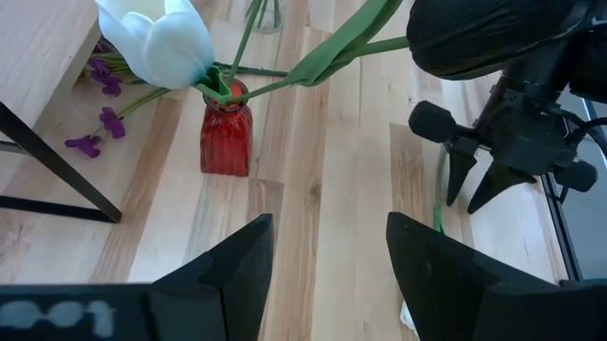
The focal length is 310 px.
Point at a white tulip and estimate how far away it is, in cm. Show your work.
Position in the image: (162, 38)
Edges: (113, 44), (211, 44)
Size in pixels = 211 - 113 = 98 px
True size ≈ 3.5 cm
Distance = focal length × true size / size in pixels = 310 × 3.5 / 98 = 11.1 cm
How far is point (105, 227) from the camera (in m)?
0.294
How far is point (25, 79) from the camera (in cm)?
18.4
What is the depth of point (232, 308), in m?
0.064
